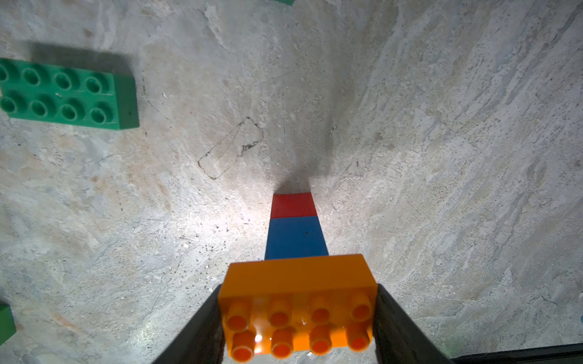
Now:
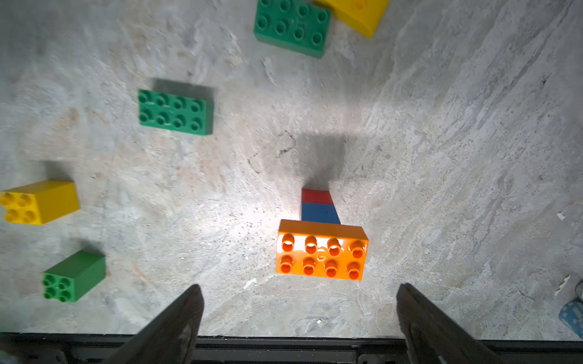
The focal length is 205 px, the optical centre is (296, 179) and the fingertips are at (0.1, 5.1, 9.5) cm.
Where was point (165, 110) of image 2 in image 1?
[46, 91]
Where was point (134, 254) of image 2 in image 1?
[52, 299]
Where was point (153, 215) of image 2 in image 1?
[70, 247]
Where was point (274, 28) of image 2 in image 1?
out of view
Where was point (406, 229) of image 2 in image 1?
[414, 237]
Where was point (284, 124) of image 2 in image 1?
[244, 108]
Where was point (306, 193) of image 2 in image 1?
[278, 203]
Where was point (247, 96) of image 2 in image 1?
[185, 67]
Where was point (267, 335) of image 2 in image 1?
out of view
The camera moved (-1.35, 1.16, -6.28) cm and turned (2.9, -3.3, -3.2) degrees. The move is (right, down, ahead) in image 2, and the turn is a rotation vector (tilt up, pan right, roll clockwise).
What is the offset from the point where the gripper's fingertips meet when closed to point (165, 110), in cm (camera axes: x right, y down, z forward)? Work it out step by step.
In image 1: (46, 91)
Lens distortion: small
Without the rotation = (46, 91) rotated by (-2.9, 3.3, 3.2) degrees = (83, 96)
Shift in x = 83 - 165 = -82 px
Pixels from centre = 83 - 296 = -213 px
Depth = (focal length * move right - pixels from centre * move ahead) / shift = (205 * (-1.35) - (-213) * (-6.28)) / (-82) = (-276.75 - 1337.64) / (-82) = -1614.39 / (-82) = 19.7 cm
Right of the camera ≈ -12.7 cm
Down from the camera ≈ -6.3 cm
From the fingertips = (right, down, depth) - fingertips = (-12.7, -6.3, 19.7) - (0.1, 5.1, 9.5) = (-12.8, -11.4, 10.2) cm
Between the fingers? no
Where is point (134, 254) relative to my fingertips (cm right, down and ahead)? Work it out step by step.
In image 1: (52, 299)
Lens distortion: small
Without the rotation = (52, 299) rotated by (-2.9, 3.3, 3.2) degrees = (66, 292)
Shift in x = 66 - 134 = -68 px
Pixels from centre = 66 - 296 = -230 px
Depth = (focal length * move right - pixels from centre * move ahead) / shift = (205 * (-1.35) - (-230) * (-6.28)) / (-68) = (-276.75 - 1444.4) / (-68) = -1721.15 / (-68) = 25.3 cm
Right of the camera ≈ -20.0 cm
Down from the camera ≈ 8.6 cm
From the fingertips = (right, down, depth) - fingertips = (-20.0, 8.6, 25.3) - (0.1, 5.1, 9.5) = (-20.1, 3.5, 15.8) cm
Between the fingers? no
